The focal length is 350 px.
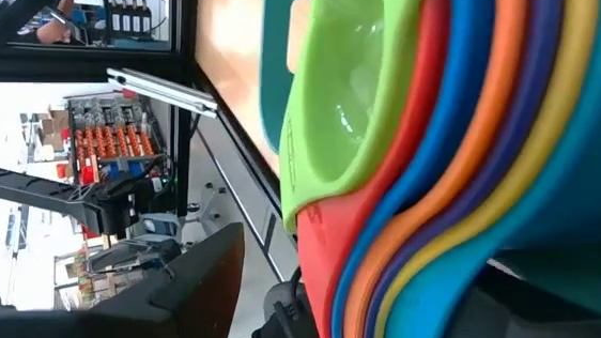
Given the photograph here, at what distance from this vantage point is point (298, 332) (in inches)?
8.25

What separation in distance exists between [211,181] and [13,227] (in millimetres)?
2129

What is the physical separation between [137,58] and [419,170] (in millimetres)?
459

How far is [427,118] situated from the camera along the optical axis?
0.061 metres

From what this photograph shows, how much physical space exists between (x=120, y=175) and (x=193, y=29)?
27.7 cm

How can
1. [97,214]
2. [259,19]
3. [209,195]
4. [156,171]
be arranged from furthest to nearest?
[209,195] > [156,171] > [97,214] > [259,19]

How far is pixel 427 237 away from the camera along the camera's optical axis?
2.63 inches

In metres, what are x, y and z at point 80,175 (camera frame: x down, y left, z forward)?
(0.076, 2.427, 3.725)

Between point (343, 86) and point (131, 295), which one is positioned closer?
point (131, 295)

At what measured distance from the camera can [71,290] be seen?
10.035ft

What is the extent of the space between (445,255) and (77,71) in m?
0.472

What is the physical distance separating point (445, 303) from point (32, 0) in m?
0.464

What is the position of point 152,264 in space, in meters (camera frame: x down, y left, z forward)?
(0.790, 1.226, 2.809)

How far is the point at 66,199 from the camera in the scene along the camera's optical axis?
0.513 metres

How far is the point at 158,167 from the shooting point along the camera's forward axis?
0.601 m

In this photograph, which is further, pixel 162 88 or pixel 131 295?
pixel 162 88

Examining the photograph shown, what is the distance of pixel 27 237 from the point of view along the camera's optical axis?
335.7 cm

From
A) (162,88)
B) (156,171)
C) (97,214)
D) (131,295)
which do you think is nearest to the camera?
(131,295)

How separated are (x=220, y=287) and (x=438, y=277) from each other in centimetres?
4.5

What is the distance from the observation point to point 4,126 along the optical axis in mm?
3631

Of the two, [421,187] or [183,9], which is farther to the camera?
[183,9]

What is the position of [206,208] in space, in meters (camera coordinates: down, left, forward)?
(0.376, 0.907, 3.325)

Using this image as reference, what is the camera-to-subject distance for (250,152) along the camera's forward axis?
337 millimetres
